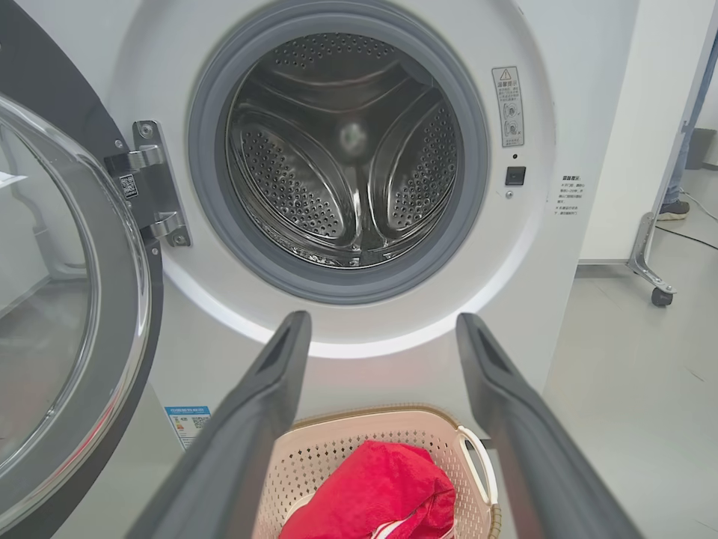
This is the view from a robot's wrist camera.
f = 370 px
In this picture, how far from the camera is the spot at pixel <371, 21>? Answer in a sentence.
The range from the camera to the spot at pixel <371, 21> is 13.9 inches.
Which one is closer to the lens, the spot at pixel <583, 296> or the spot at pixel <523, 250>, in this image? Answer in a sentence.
Comparing the spot at pixel <583, 296> with the spot at pixel <523, 250>, the nearer to the camera is the spot at pixel <523, 250>.
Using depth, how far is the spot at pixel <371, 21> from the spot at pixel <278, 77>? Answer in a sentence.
The distance of the spot at pixel <371, 21> from the spot at pixel <278, 77> is about 5.2 inches.
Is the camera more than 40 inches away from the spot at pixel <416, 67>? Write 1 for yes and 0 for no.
0
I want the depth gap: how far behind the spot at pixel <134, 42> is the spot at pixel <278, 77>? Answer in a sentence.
Subtracting the depth of the spot at pixel <134, 42> from that of the spot at pixel <278, 77> gives 3.6 inches.
